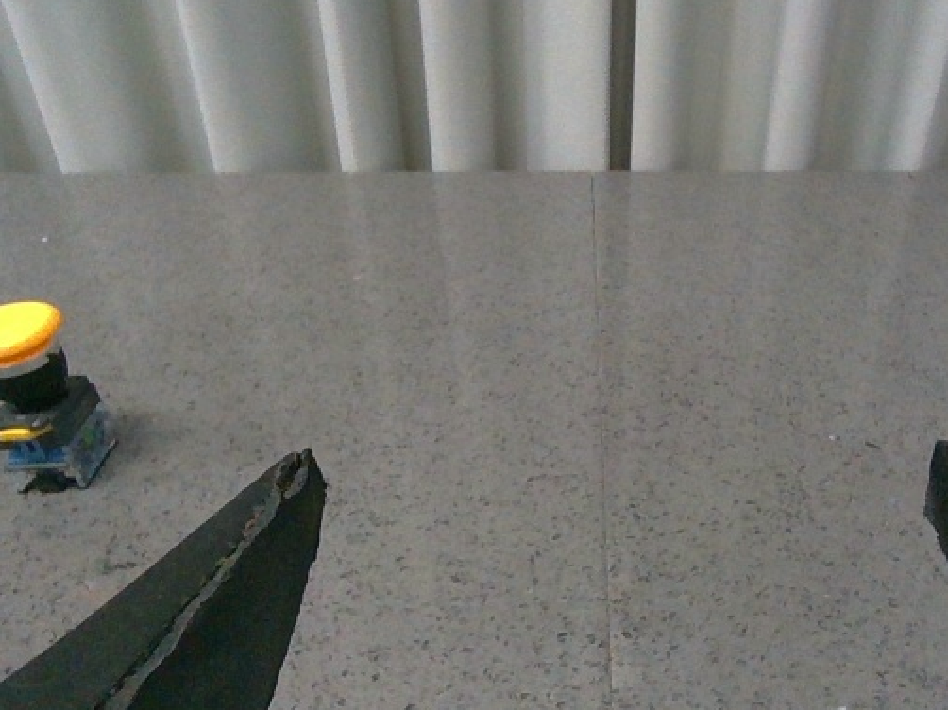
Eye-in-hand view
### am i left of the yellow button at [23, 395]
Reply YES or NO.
NO

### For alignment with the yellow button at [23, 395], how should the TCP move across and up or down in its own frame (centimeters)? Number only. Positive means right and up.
[-21.7, -11.3]

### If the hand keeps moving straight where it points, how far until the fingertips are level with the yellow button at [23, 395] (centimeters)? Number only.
16.3

